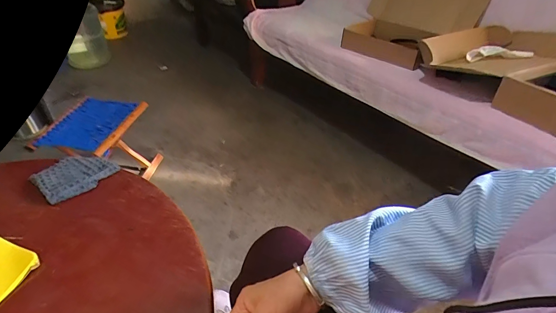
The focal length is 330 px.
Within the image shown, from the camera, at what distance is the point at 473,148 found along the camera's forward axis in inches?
41.42

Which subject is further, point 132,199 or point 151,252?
point 132,199

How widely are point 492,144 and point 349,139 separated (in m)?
0.68

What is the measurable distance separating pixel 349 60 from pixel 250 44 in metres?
0.65

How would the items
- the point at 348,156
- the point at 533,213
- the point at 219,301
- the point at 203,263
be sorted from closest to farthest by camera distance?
1. the point at 533,213
2. the point at 203,263
3. the point at 219,301
4. the point at 348,156

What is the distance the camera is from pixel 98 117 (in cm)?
119.6

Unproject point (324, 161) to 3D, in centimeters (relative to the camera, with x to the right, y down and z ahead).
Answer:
(20.4, 2.3, 146.6)

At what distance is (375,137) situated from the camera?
4.756 feet

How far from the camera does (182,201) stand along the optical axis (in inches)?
50.42

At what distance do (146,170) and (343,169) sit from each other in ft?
2.76

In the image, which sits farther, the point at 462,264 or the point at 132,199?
the point at 132,199

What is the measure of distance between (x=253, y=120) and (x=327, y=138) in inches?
15.17

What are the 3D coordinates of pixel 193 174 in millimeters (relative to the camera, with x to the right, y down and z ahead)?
(-356, 76, 1397)

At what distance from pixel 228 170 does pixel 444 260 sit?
1.15m

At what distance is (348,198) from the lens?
1.43 metres

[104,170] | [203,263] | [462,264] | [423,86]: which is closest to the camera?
[462,264]

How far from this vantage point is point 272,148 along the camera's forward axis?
1.48 meters

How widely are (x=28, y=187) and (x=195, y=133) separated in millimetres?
924

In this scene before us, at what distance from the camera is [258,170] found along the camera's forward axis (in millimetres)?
1393

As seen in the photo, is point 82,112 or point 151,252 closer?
point 151,252

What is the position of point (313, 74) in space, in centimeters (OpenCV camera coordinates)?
(15.7, -36.5, 148.5)

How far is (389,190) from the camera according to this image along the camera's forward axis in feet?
4.99

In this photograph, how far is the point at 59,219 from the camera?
21.93 inches
